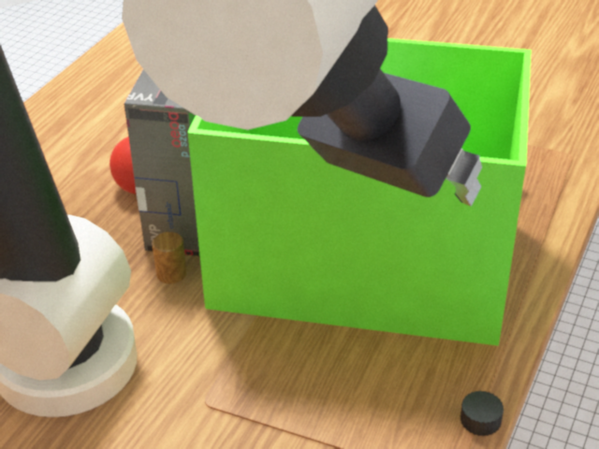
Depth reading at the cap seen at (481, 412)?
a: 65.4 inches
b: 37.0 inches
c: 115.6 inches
b
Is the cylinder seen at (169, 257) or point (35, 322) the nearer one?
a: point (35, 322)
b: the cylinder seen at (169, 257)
a
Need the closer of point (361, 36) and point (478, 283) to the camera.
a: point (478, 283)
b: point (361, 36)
b
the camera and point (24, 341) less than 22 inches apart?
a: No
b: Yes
a
